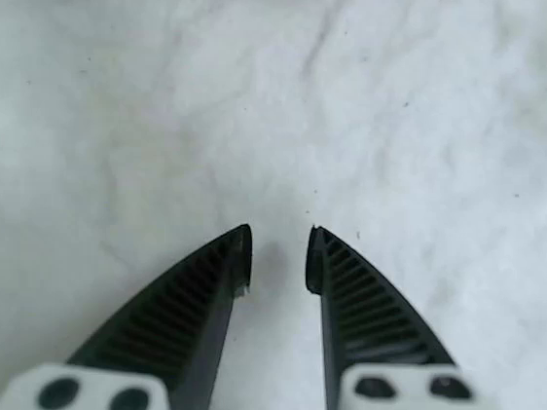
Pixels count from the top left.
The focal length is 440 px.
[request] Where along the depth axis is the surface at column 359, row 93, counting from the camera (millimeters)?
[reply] The camera is 139 millimeters from the surface at column 359, row 93.
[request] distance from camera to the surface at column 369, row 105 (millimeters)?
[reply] It's 139 millimeters away.
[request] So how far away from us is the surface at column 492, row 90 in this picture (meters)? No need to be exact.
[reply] The surface at column 492, row 90 sits about 0.14 meters away.
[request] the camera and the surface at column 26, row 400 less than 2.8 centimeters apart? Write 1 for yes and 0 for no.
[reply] 0
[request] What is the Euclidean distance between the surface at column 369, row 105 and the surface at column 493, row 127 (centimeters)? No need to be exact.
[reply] My estimate is 4 centimeters.
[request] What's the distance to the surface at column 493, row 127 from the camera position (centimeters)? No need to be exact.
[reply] The camera is 14 centimeters from the surface at column 493, row 127.
